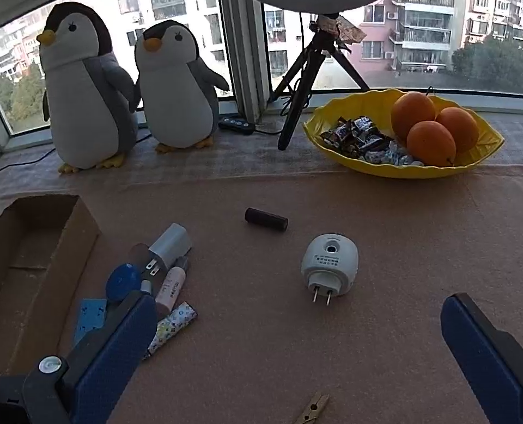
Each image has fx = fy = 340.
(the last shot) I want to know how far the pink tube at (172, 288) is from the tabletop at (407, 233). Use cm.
That's roughly 27.2 cm.
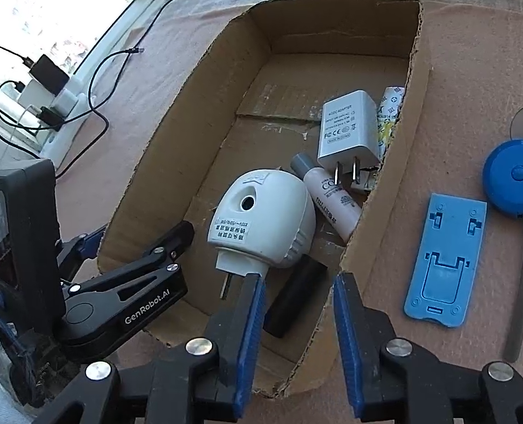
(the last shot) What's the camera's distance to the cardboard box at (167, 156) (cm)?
About 25.2 cm from the camera.
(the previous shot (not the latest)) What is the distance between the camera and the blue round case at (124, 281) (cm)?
35.3 cm or so.
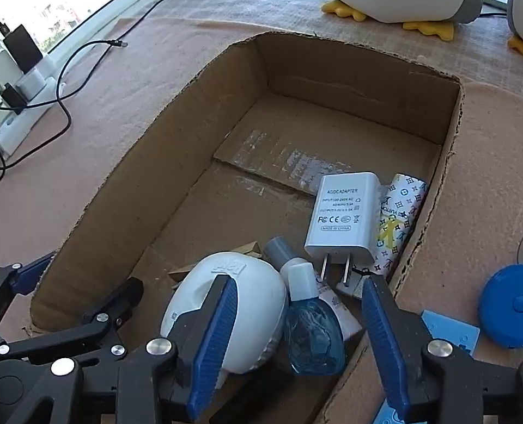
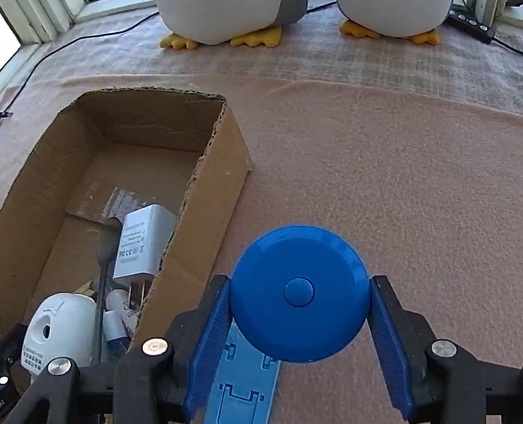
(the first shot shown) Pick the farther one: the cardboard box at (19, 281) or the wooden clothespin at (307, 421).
The cardboard box is deeper.
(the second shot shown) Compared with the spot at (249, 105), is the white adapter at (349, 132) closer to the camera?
yes
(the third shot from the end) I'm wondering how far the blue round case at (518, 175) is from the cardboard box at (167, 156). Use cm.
Just about 24.5 cm.
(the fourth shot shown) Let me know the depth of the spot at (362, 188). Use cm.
Around 22.1 cm.
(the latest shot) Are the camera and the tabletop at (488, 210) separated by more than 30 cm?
no
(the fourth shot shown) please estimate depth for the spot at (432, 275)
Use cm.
It's about 18.3 cm away.
